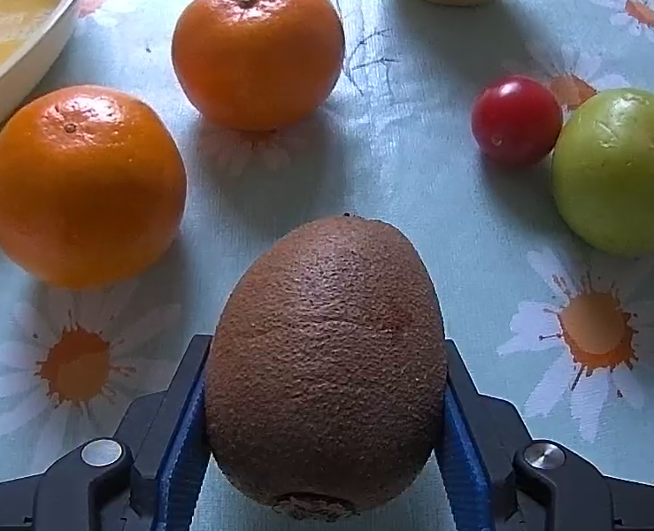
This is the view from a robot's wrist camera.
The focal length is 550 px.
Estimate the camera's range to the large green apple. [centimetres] 13.2
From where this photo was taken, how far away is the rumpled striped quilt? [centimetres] no rumpled striped quilt in view
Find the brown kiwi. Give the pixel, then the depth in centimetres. [328, 362], 9.3 cm
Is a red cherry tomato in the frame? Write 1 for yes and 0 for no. 1
